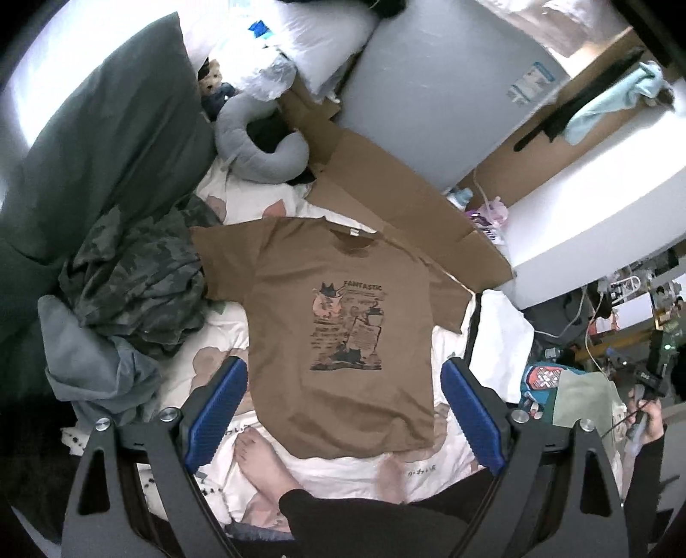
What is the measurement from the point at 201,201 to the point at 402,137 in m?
0.552

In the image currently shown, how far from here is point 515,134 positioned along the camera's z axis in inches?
22.63

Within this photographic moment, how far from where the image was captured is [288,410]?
1.734 feet

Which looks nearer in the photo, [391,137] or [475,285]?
[391,137]

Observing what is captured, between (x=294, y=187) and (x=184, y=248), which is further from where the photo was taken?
(x=294, y=187)

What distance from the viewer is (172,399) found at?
445 mm

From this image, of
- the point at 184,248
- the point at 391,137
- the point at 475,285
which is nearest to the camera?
the point at 184,248

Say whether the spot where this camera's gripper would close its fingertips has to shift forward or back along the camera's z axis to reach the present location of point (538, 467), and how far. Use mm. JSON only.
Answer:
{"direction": "back", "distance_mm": 85}

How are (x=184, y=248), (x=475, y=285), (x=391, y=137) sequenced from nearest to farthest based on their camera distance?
(x=184, y=248) → (x=391, y=137) → (x=475, y=285)

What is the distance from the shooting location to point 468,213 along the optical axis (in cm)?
72.9

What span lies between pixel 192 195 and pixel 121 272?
27.9cm

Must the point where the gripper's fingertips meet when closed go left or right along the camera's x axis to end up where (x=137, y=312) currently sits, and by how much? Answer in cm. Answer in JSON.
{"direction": "left", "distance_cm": 37.0}

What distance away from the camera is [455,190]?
73.3cm

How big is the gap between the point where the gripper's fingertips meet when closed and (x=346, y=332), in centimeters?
53.5

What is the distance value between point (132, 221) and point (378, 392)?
0.697 m

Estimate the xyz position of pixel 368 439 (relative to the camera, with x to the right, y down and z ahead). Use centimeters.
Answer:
(5.9, 37.3, 57.5)

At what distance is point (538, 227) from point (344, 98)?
0.686 meters

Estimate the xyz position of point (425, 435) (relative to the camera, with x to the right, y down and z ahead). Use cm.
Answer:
(22.3, 40.5, 62.6)

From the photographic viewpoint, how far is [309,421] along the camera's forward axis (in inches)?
20.98

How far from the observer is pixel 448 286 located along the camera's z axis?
0.829m

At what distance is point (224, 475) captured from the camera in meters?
0.429

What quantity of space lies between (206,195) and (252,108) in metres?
0.256

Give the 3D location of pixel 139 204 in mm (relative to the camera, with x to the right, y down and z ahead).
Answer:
(-436, -178, 416)

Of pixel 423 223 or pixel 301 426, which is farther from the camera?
pixel 423 223

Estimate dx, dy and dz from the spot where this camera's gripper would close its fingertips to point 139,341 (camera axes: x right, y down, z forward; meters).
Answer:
(-0.385, 0.065, 0.250)

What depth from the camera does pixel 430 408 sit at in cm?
65.6

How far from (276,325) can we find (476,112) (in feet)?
2.317
